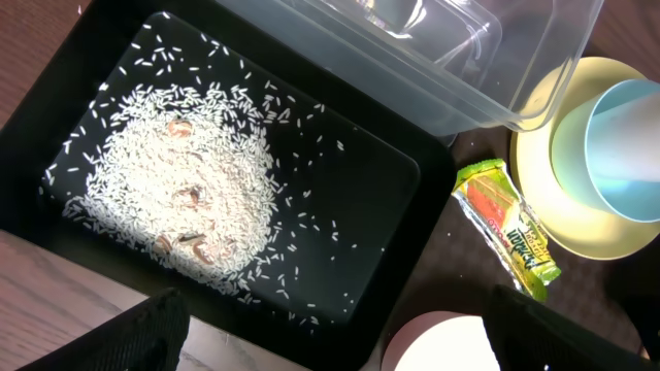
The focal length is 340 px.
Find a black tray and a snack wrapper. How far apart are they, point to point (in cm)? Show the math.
Black tray: pixel (382, 183), depth ≈ 28.1 cm
Snack wrapper: pixel (496, 207), depth ≈ 29.5 cm
Difference across the image ≈ 10.6 cm
Depth difference = 29.5 - 28.1 = 1.4 cm
Straight-line distance = √(difference across the image² + depth difference²) = √(10.6² + 1.4²) = 10.7 cm
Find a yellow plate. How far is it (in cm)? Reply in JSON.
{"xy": [594, 233], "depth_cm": 31.7}
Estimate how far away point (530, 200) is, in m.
0.30
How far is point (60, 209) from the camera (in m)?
0.23
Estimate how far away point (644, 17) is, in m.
0.35
